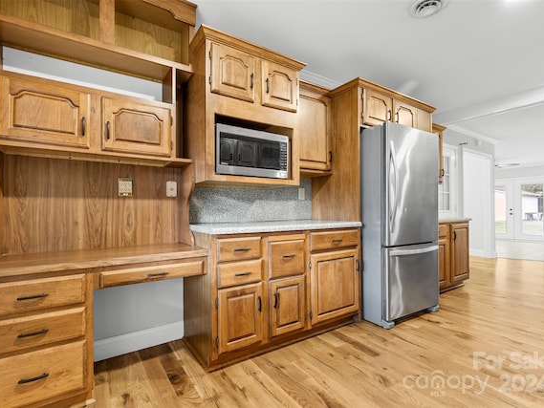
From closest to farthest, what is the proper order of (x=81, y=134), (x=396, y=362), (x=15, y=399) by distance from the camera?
(x=15, y=399) → (x=81, y=134) → (x=396, y=362)

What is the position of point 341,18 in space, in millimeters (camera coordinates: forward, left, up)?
(2292, -556, 1485)

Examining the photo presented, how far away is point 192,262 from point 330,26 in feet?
7.17

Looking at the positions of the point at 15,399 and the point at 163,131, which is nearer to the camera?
the point at 15,399

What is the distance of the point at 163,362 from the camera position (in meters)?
1.97

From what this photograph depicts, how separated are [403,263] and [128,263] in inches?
89.5

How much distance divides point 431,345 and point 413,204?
118 centimetres

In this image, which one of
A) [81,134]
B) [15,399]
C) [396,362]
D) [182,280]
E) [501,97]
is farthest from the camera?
[501,97]

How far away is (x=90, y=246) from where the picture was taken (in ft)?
6.33

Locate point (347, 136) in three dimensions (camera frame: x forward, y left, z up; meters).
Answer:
(2.78, -0.73, 0.66)

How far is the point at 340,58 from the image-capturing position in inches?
114

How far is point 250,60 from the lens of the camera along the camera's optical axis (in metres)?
2.16

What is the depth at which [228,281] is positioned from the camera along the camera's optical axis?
188 cm

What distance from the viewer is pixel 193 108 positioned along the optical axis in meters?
2.14

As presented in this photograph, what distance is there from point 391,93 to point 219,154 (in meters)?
1.98

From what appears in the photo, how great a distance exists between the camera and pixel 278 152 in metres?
2.35

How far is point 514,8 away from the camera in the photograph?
87.1 inches

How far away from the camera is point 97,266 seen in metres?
1.54

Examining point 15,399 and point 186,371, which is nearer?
point 15,399

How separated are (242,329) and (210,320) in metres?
0.24

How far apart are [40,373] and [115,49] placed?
1.87 meters

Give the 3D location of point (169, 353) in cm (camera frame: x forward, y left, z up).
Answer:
(210, 76, -111)

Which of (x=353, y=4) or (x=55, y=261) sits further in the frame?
(x=353, y=4)
